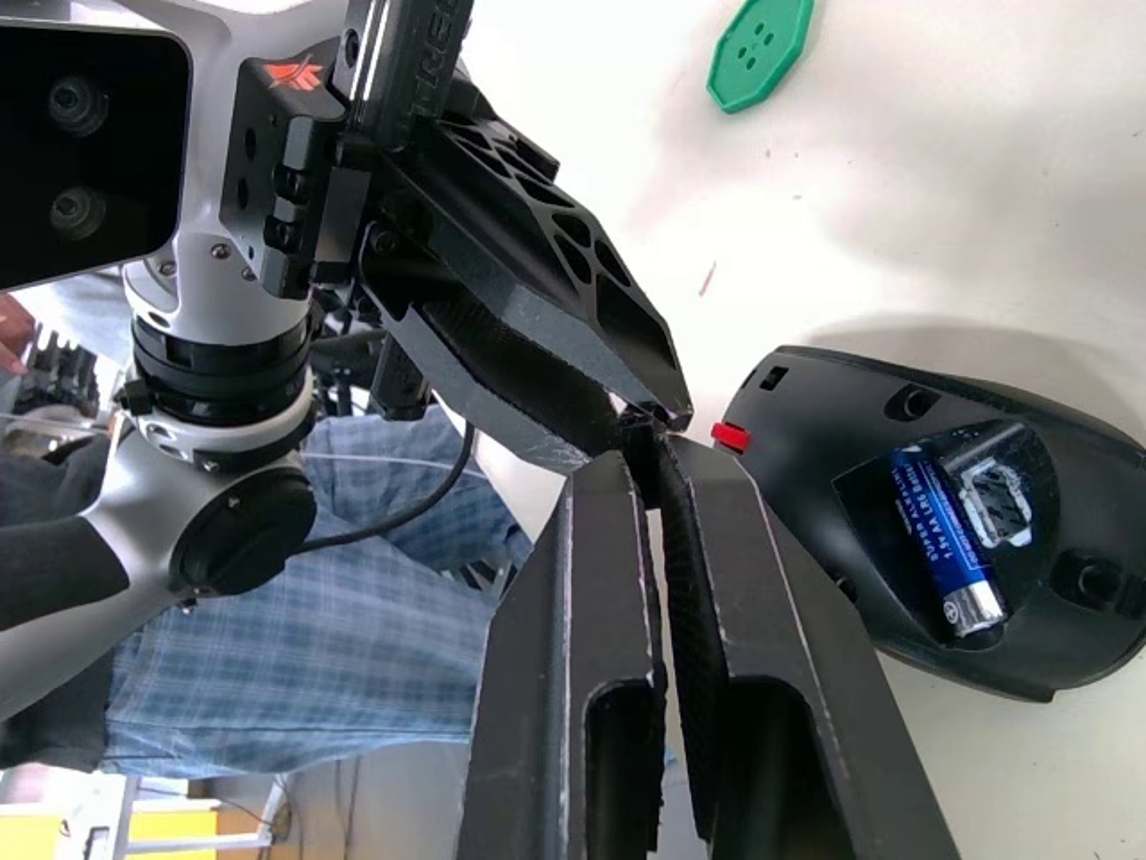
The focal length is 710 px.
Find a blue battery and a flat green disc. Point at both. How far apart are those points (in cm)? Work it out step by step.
Blue battery: at (944, 547), depth ≈ 14.1 cm
Flat green disc: at (760, 49), depth ≈ 25.5 cm
Gap in the image plane ≈ 15.8 cm
Depth gap = 25.5 - 14.1 = 11.4 cm
Distance = √(gap in the image plane² + depth gap²) = √(15.8² + 11.4²) = 19.5 cm
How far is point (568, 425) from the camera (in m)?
0.112
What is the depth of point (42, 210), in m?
0.111
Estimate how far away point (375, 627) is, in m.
0.754
